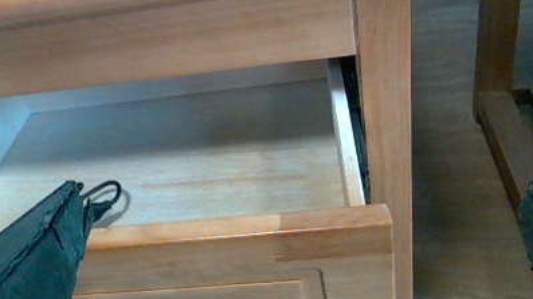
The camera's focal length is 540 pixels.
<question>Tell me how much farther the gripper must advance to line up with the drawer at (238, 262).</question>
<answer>12.1 cm</answer>
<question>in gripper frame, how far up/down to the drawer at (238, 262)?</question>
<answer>Down 16.0 cm</answer>
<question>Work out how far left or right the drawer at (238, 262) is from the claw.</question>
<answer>Left 1.3 cm</answer>
